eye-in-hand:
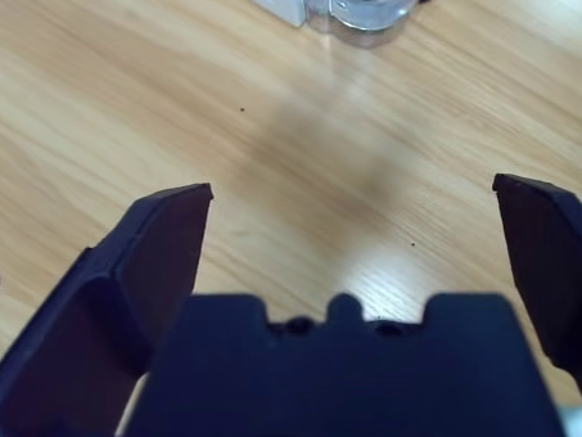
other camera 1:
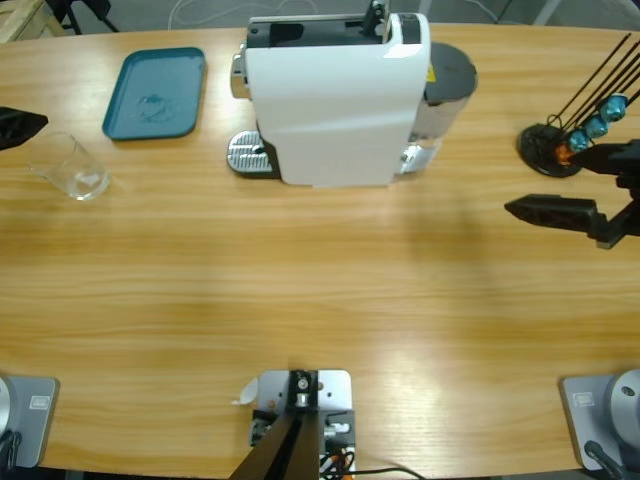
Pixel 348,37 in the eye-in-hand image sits 27.0 centimeters from the camera.
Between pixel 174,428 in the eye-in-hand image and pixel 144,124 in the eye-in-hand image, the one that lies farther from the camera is pixel 144,124 in the eye-in-hand image.
